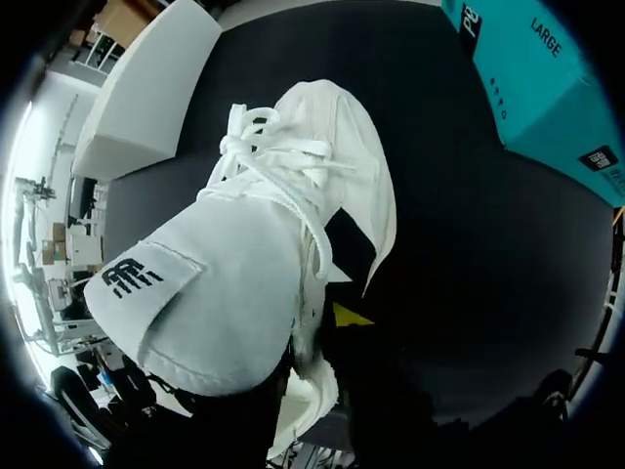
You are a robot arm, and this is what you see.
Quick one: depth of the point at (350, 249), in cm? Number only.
17.1

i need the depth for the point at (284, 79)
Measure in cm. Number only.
19.5

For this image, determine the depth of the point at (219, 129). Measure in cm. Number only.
21.9

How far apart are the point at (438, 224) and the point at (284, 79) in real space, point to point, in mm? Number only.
226

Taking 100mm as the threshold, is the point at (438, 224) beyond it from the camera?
Yes

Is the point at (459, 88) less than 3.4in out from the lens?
No

